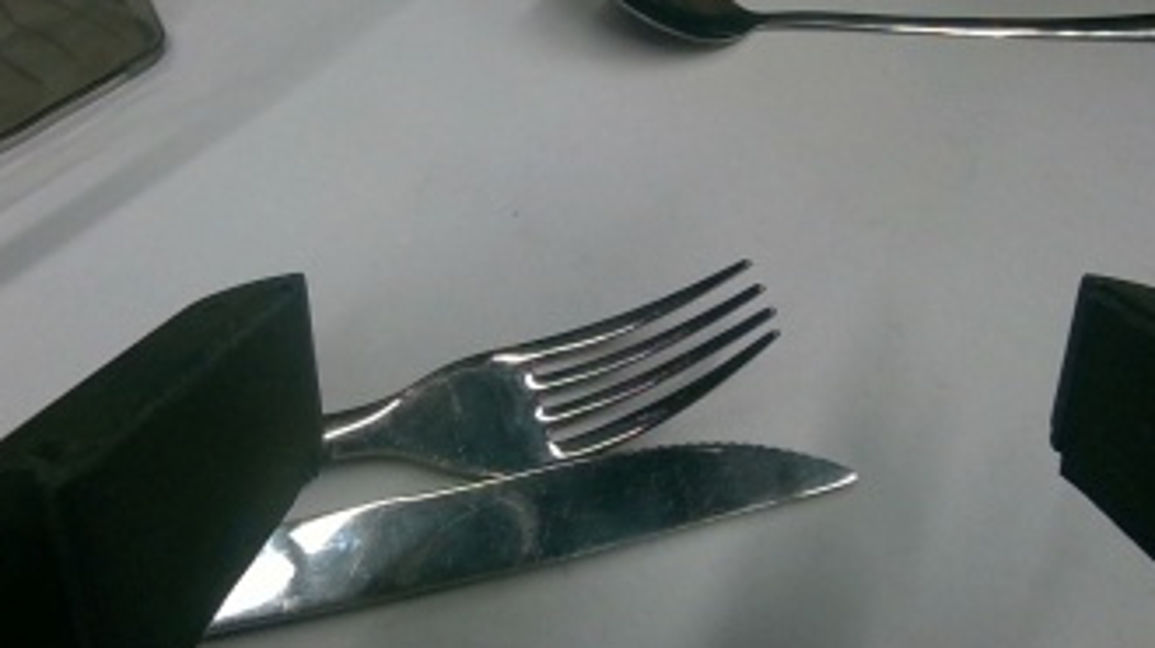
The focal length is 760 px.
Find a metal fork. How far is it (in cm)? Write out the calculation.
Position in the image: (474, 422)
Opposite edges: (534, 341), (574, 457)
Size in the image = sqrt((574 - 534)^2 + (457 - 341)^2) = 123 px
Actual size ≈ 2.3 cm
Depth = focal length * actual size / size in the image = 760 * 2.3 / 123 = 14.2 cm
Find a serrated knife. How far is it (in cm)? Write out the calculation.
Position in the image: (386, 551)
Opposite edges: (515, 477), (535, 566)
Size in the image = sqrt((535 - 515)^2 + (566 - 477)^2) = 91 px
Actual size ≈ 1.4 cm
Depth = focal length * actual size / size in the image = 760 * 1.4 / 91 = 11.7 cm
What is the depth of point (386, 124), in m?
0.17
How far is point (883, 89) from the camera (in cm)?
19.7
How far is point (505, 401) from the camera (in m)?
0.13
